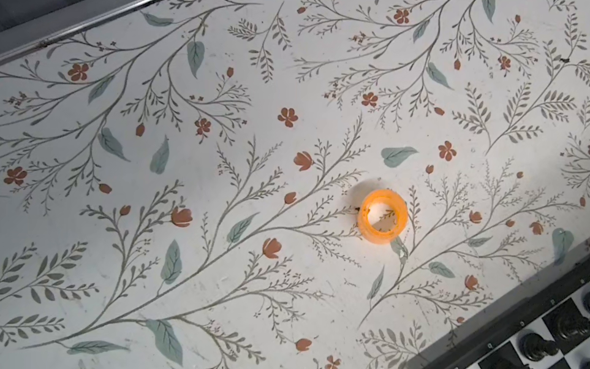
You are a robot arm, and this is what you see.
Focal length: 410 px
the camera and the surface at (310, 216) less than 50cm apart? Yes.
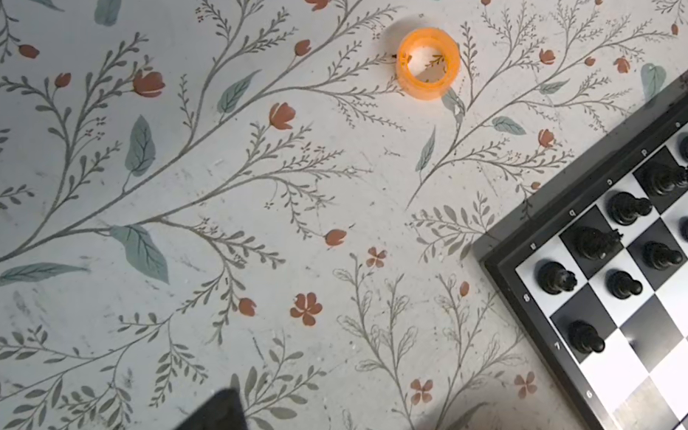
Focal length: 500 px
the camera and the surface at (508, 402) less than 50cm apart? Yes.
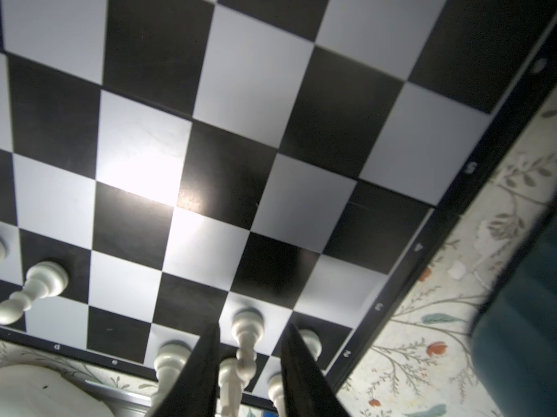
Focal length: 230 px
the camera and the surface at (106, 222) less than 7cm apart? No.
